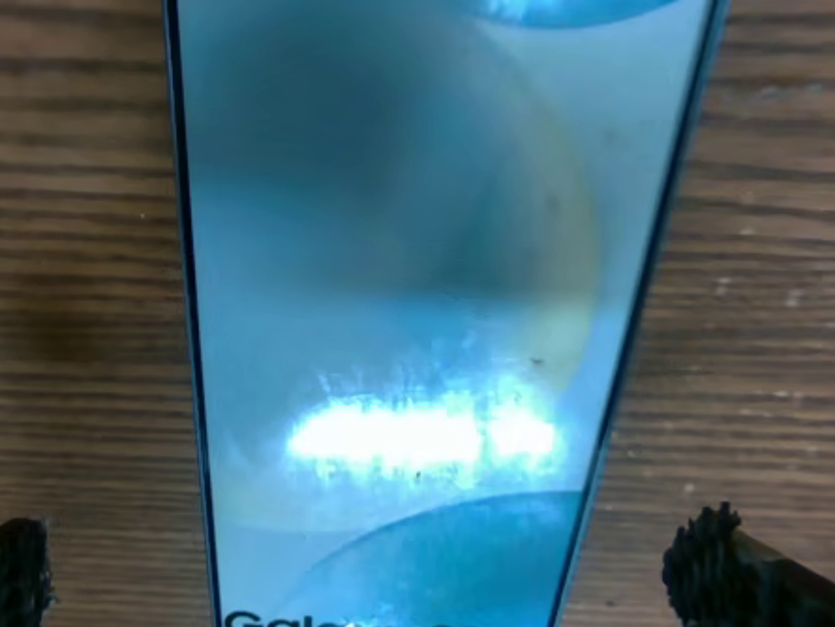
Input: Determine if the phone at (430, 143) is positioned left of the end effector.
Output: No
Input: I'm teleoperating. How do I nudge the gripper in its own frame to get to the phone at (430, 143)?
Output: 0.014 m right; 0.059 m up; 0.023 m forward
